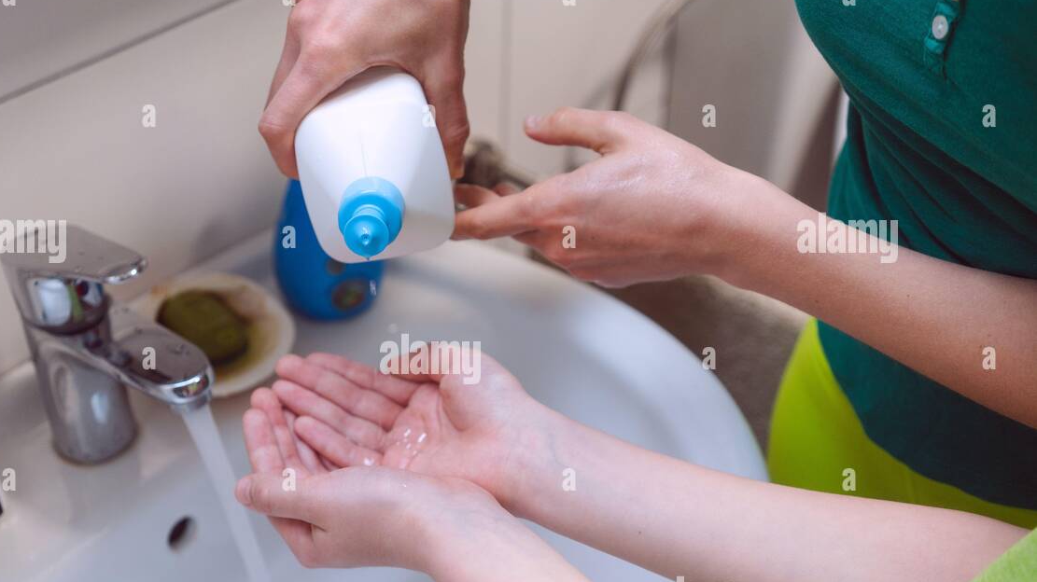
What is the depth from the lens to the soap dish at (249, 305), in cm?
73.9
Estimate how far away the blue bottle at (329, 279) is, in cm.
76.5
